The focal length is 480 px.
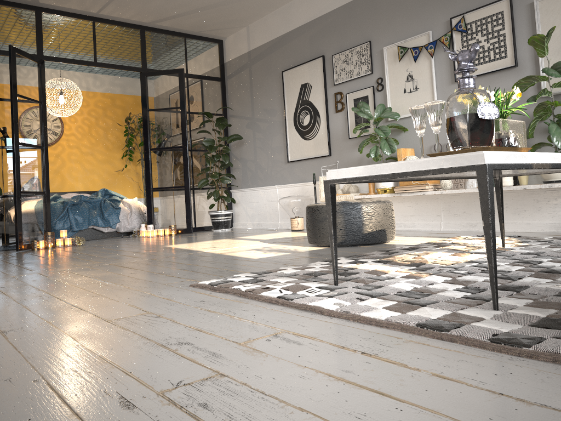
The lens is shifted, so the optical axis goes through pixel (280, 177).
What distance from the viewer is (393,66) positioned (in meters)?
5.09

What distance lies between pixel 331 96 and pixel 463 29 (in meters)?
1.81

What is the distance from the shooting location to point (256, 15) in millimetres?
6798

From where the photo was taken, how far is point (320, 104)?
5.98m

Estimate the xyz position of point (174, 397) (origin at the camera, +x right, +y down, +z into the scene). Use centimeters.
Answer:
(-22, 46, 100)

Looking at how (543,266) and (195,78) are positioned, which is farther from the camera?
(195,78)

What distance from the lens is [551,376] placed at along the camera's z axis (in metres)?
0.99

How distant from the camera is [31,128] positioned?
5.72 metres

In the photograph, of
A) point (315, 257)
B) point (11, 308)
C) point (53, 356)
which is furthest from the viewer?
point (315, 257)

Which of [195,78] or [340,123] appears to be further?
[195,78]

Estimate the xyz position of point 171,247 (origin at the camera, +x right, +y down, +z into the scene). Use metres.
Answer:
(-1.06, 0.68, 4.72)

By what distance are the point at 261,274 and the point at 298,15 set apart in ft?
15.2

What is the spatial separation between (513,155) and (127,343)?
1369mm

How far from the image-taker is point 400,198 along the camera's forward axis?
5.08 meters

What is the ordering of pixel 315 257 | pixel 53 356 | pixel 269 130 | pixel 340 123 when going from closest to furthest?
pixel 53 356, pixel 315 257, pixel 340 123, pixel 269 130

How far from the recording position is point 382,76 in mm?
5245

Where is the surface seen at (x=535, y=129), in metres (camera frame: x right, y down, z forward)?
(2.10, -0.39, 4.00)

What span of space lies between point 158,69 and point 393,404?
671cm

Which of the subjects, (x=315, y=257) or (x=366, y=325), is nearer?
(x=366, y=325)

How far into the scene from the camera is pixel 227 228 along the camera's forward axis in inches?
274

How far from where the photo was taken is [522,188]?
149 inches

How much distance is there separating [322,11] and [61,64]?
5.00m

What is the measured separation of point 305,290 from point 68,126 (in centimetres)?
796
